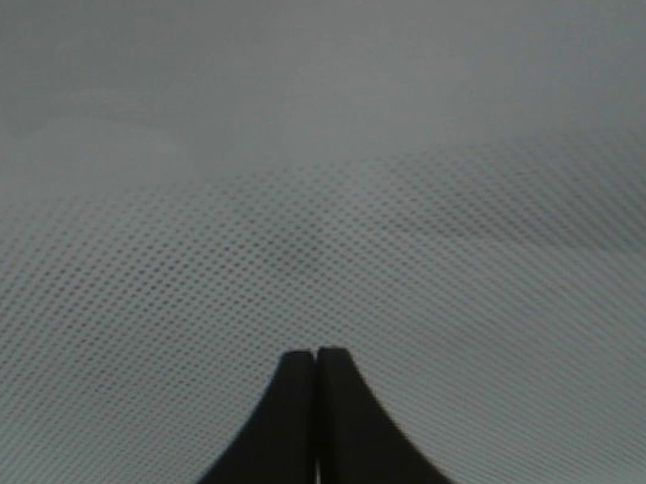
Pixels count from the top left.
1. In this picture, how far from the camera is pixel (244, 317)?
201 millimetres.
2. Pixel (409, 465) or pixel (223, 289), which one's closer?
Pixel (409, 465).
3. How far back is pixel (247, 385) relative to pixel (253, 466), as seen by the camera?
137 millimetres.
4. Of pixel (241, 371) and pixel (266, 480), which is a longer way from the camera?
Pixel (241, 371).
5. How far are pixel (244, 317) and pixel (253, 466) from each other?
124 millimetres.
